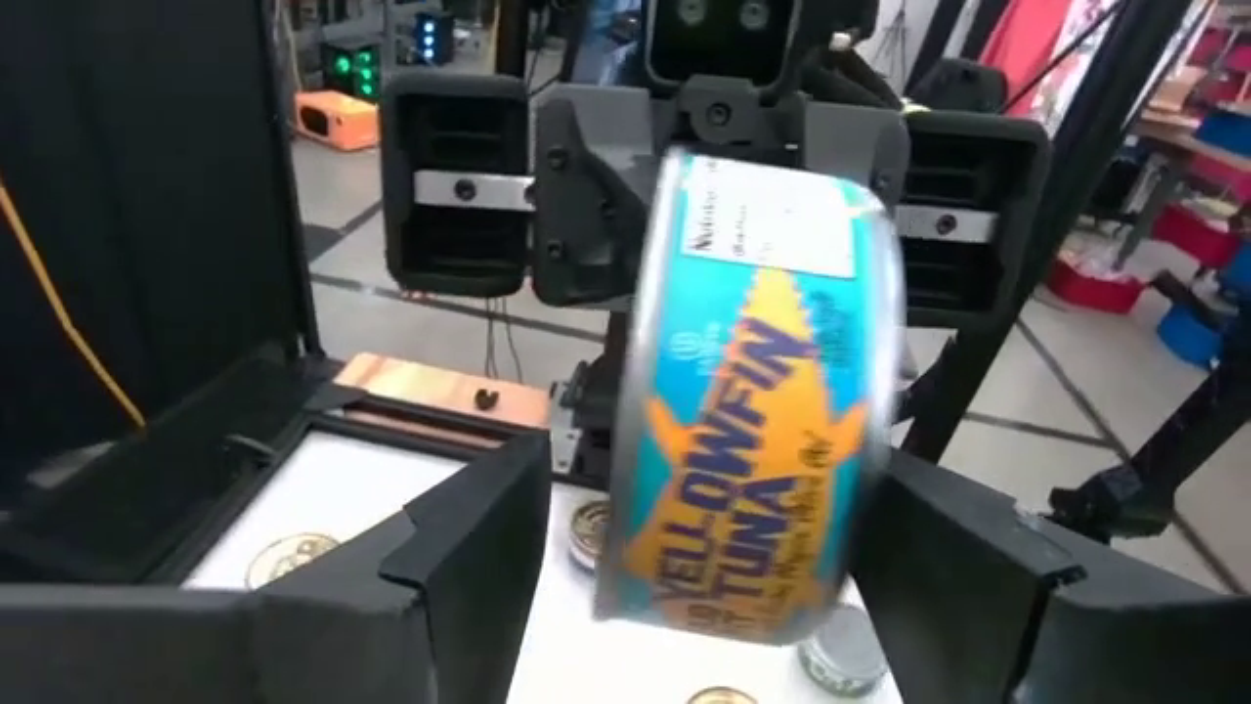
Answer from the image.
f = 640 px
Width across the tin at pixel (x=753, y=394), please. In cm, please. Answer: I'd say 3.4 cm.
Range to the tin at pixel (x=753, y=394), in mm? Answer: Looks like 76 mm.
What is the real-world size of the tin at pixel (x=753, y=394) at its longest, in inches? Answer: About 2.7 in, I think.
